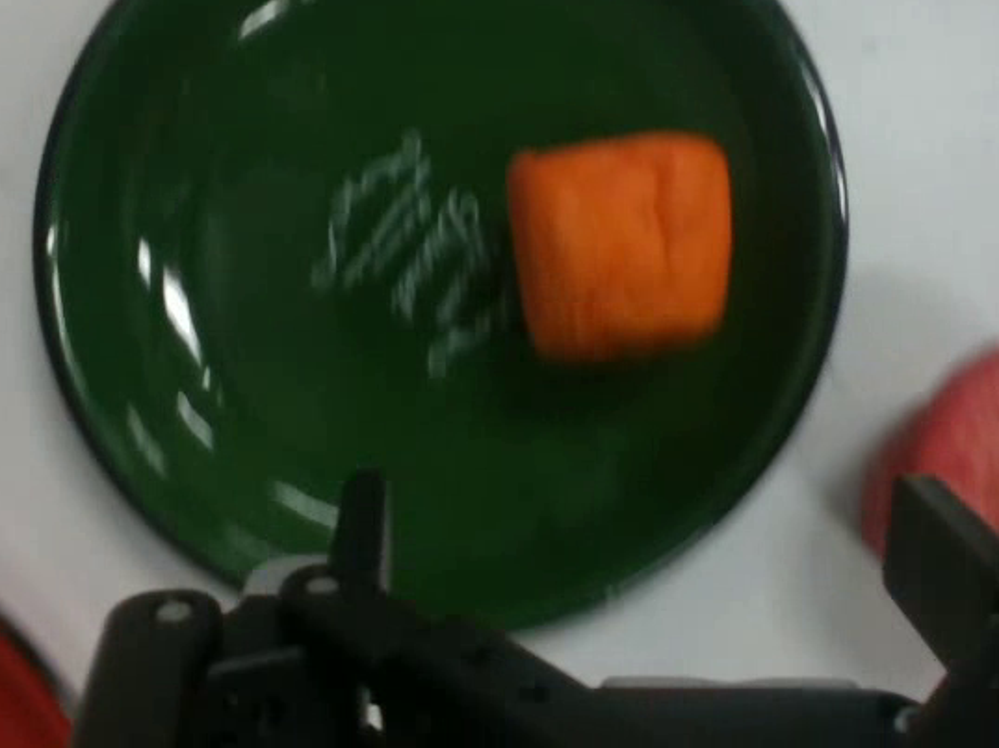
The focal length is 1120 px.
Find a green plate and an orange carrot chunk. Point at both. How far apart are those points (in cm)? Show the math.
Green plate: pixel (279, 303), depth ≈ 34.1 cm
Orange carrot chunk: pixel (621, 219), depth ≈ 28.0 cm
Gap across the image ≈ 9.7 cm
Depth gap = 34.1 - 28.0 = 6.1 cm
Total distance = √(gap across the image² + depth gap²) = √(9.7² + 6.1²) = 11.5 cm
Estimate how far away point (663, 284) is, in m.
0.283
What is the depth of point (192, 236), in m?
0.344
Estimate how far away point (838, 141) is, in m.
0.309
